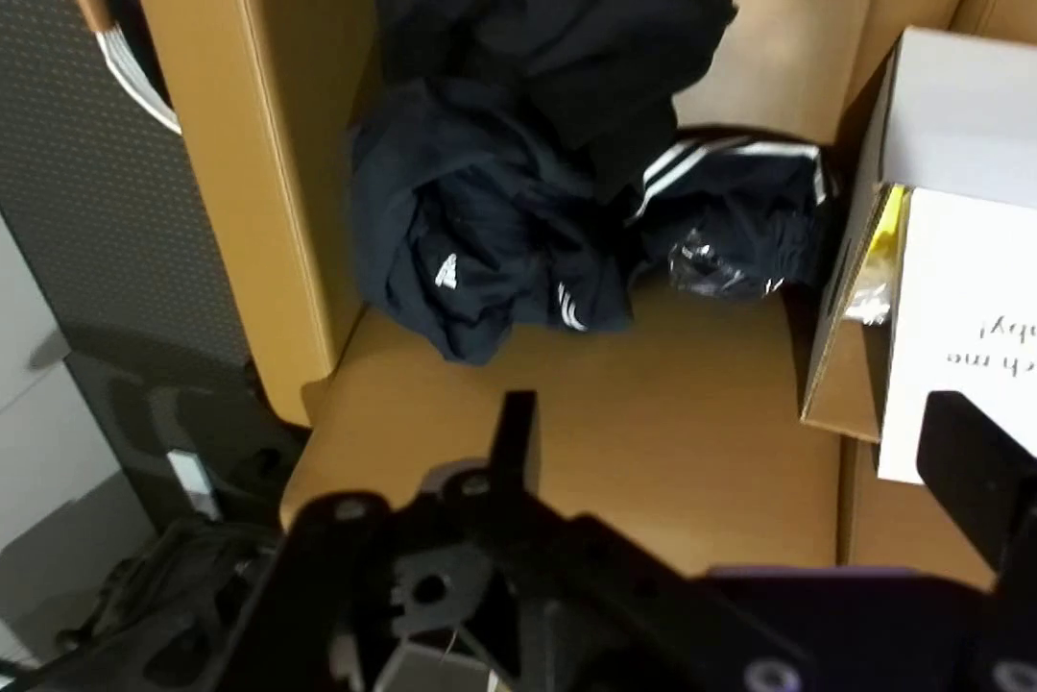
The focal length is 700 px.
the cloth seen at (480,224) width across: 0.228m
depth to the cloth seen at (480,224): 0.637m
